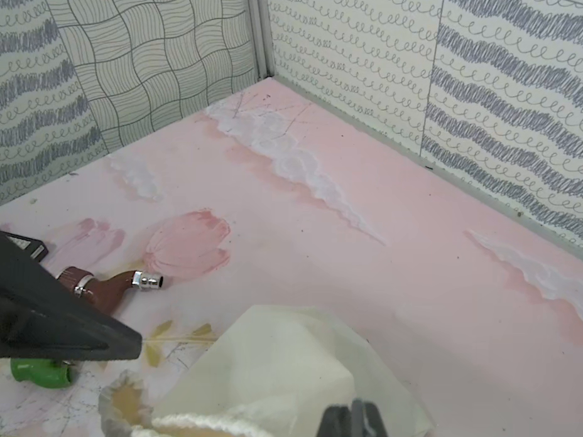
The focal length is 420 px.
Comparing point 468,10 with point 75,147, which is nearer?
point 468,10

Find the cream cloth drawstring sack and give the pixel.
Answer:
[290, 369]

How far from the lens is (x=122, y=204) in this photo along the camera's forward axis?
2.077ft

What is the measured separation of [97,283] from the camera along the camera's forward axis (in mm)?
512

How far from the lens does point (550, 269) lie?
491mm

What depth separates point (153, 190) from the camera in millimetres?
647

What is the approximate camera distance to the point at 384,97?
67.0 centimetres

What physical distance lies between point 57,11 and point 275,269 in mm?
457

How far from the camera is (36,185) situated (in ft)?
2.398

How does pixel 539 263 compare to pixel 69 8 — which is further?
pixel 69 8

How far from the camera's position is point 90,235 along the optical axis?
0.599m

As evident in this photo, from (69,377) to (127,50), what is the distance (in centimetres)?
47.2

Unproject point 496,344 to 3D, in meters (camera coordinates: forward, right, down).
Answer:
(0.437, 0.222, 0.125)

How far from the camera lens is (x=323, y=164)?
657 millimetres

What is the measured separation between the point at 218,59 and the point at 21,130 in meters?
0.338

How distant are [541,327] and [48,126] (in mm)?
732

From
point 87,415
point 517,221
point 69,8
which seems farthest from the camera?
point 69,8

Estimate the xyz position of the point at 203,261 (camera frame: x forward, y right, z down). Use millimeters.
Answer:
(551, -106, 48)
